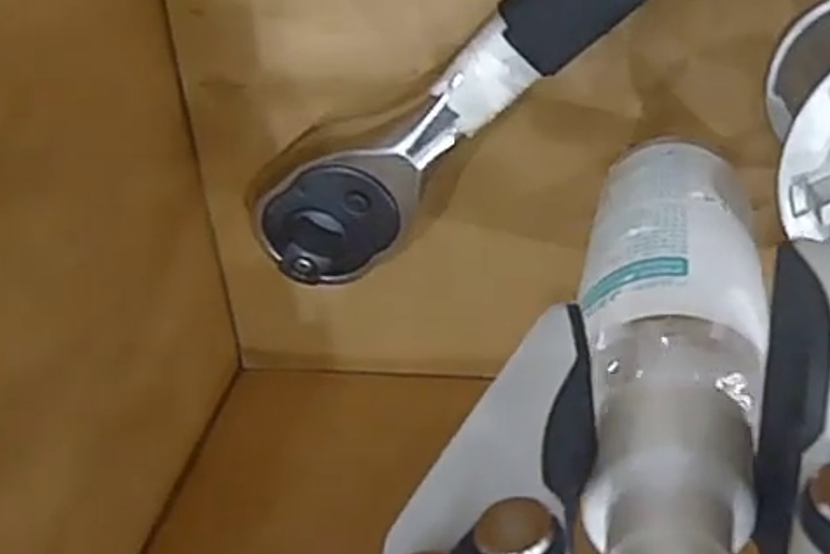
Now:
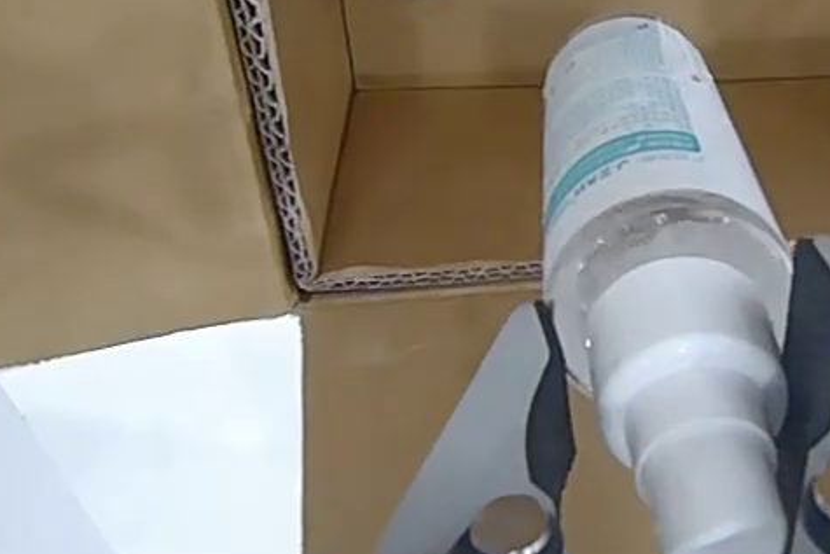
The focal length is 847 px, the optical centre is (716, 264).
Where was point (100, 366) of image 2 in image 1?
out of view
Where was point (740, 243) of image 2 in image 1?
moved
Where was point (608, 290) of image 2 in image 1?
moved
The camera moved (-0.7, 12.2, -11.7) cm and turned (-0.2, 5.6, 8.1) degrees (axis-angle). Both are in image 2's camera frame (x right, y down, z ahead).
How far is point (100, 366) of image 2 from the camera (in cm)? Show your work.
Match in image 1: out of view, so can't triangulate
Estimated depth ≈ 38.8 cm
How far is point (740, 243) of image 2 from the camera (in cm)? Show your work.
Match in image 1: it moved, so can't triangulate
Estimated depth ≈ 12.0 cm
